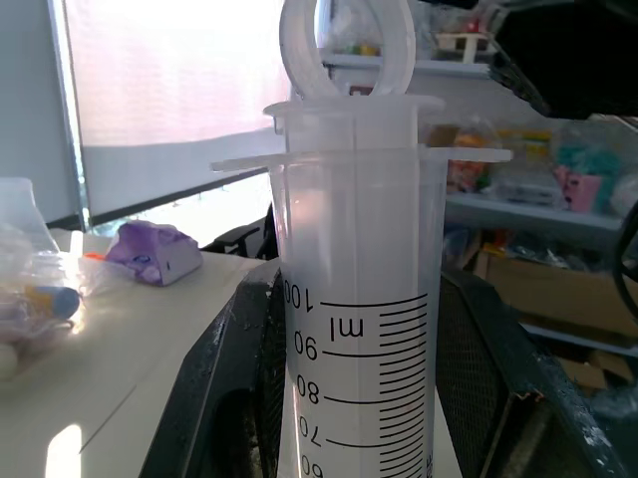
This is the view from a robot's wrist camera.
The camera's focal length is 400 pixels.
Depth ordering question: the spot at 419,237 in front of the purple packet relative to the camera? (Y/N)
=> Y
